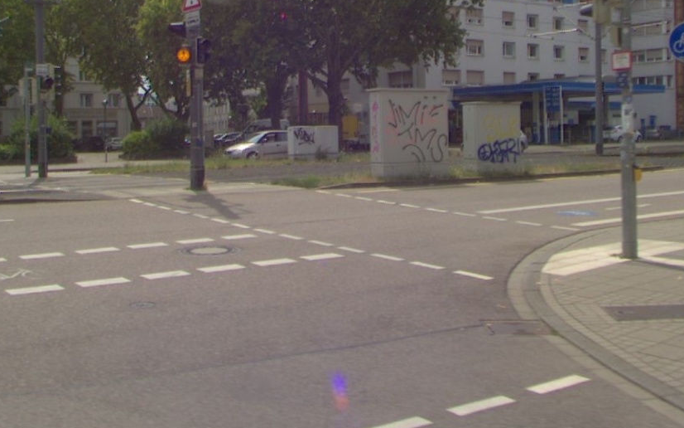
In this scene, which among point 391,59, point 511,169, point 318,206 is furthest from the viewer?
point 391,59

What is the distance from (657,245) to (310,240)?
14.4ft

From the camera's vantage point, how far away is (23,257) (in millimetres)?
9488

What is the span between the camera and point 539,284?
27.2 ft

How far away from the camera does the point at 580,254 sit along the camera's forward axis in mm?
9900

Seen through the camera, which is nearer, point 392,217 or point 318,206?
point 392,217

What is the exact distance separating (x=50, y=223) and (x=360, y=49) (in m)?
41.8

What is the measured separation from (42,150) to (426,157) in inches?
1072

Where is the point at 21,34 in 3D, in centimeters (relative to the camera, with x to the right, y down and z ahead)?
(-2613, -1396, 6387)

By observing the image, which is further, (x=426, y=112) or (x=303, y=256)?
(x=426, y=112)

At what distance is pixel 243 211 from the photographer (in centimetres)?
1431

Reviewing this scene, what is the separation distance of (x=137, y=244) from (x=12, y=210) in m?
4.73

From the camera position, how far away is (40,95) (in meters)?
26.6

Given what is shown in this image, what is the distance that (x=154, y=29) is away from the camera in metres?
50.7

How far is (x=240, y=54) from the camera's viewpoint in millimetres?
48553

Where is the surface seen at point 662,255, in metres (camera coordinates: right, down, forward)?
(3.68, 0.44, 9.69)

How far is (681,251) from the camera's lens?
32.6ft

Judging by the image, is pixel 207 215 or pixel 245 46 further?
pixel 245 46

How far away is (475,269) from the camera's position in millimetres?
9006

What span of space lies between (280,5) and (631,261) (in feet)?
143

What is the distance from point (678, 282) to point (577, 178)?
45.8ft

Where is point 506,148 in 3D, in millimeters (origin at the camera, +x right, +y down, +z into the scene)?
(4246, -1672, 21348)

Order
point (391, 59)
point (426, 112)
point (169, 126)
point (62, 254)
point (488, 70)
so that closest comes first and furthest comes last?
point (62, 254) < point (426, 112) < point (169, 126) < point (391, 59) < point (488, 70)
